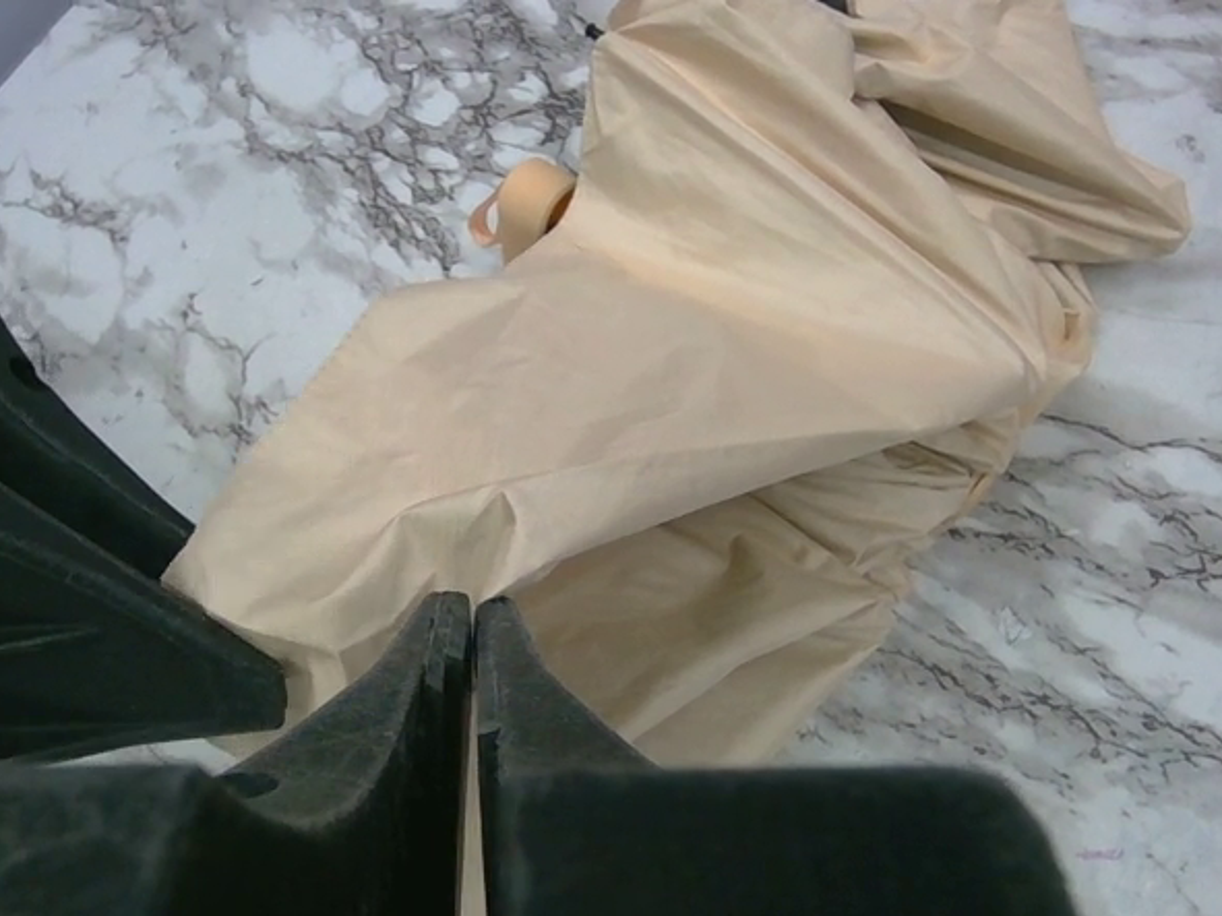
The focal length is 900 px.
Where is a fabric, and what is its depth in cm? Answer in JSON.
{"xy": [656, 433], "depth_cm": 17.7}
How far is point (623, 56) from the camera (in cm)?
23.6
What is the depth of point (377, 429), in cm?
18.2
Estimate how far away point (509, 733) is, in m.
0.087
